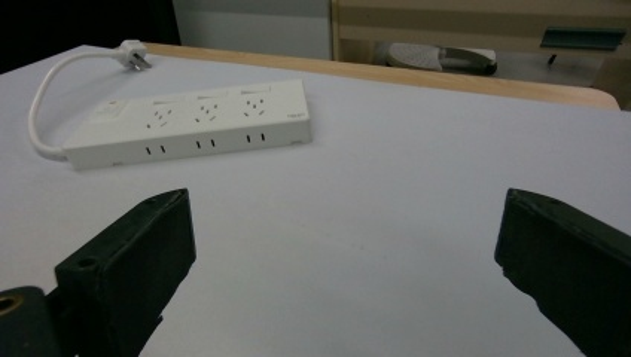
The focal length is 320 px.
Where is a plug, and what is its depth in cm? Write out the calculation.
Location: (133, 49)
Edge pixels: (134, 40), (134, 69)
Size in the image = 69 − 40 = 29 px
Physical size ≈ 3.9 cm
Depth = focal length × physical size ÷ size in the image = 320 × 3.9 ÷ 29 = 43.0 cm
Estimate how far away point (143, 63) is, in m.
0.469
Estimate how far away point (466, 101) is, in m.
0.327
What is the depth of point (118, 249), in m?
0.064
